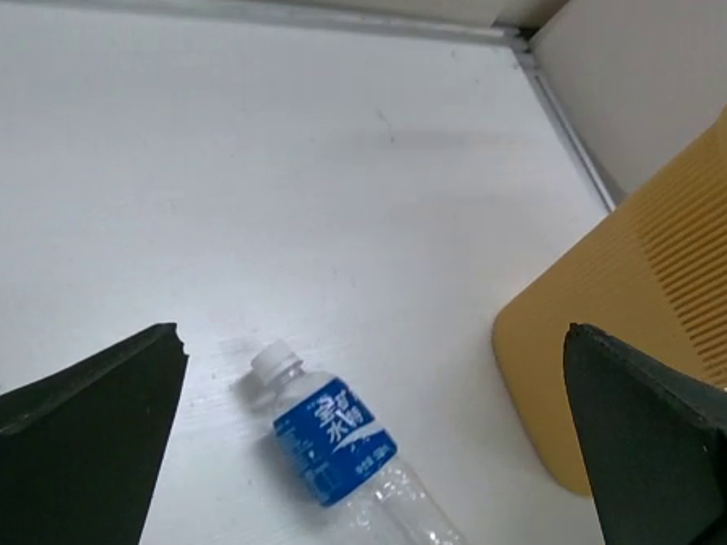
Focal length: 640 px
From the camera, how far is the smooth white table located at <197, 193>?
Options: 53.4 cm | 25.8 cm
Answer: 53.4 cm
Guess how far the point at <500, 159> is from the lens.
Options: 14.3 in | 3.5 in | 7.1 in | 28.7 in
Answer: 28.7 in
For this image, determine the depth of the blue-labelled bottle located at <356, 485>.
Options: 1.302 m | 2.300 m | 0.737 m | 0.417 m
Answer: 0.417 m
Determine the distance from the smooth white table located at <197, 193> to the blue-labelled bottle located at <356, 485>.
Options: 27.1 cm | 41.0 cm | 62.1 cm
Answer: 27.1 cm
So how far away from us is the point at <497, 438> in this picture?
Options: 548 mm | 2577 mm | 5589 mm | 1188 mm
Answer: 548 mm
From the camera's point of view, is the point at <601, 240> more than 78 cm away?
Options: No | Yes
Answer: No
